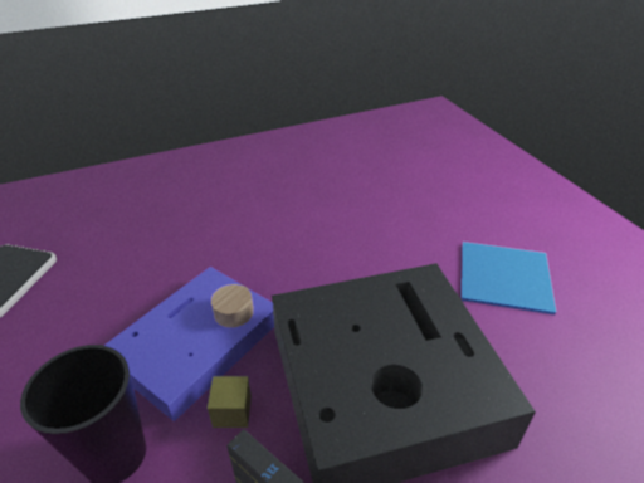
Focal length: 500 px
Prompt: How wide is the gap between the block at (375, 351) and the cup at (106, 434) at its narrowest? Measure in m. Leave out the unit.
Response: 0.12

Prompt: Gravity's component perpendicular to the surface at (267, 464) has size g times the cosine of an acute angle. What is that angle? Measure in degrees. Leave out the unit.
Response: 0

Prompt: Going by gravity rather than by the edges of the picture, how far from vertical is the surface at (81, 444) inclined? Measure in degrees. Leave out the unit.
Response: 6

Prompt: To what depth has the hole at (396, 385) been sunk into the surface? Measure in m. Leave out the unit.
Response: 0.04

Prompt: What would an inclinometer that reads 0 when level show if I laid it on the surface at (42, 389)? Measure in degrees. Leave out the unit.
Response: 84

